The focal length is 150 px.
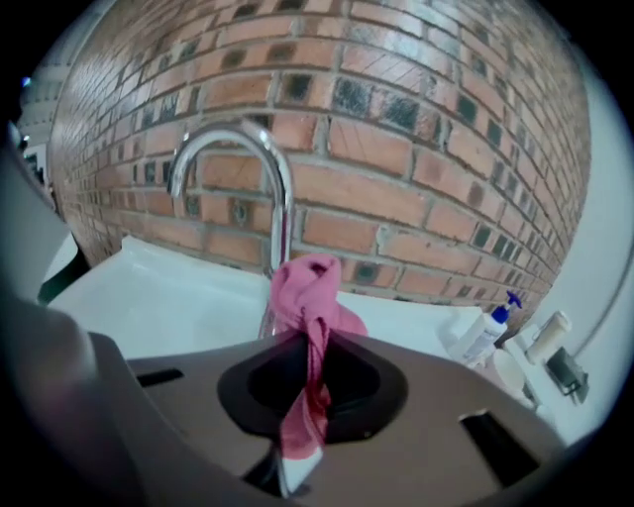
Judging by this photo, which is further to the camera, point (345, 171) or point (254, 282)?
point (254, 282)

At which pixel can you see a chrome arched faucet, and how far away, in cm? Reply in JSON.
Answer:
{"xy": [281, 188], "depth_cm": 12.7}

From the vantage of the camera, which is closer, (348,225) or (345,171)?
(345,171)

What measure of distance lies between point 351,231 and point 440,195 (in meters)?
0.153

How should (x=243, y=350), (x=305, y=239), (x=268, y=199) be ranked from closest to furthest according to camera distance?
(x=243, y=350), (x=268, y=199), (x=305, y=239)

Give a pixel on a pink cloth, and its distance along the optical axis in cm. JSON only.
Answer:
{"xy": [309, 296], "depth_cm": 10.6}

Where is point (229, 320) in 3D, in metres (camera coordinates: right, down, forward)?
(-0.147, 0.117, 0.220)

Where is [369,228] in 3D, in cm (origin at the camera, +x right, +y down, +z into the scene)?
(8.0, -3.5, 21.6)

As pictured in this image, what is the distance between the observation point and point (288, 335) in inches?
3.57

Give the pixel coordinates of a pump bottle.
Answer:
[486,330]

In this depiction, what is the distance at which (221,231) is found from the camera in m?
0.235

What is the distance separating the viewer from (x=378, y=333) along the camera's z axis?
246 millimetres

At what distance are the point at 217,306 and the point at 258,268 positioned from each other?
0.333 ft

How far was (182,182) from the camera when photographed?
4.66 inches

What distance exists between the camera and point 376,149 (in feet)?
0.544

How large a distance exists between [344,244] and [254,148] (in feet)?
0.574

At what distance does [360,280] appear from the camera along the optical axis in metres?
0.260

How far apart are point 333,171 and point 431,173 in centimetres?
14.5

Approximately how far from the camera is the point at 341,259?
0.799 feet

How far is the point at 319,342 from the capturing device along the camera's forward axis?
0.311 feet
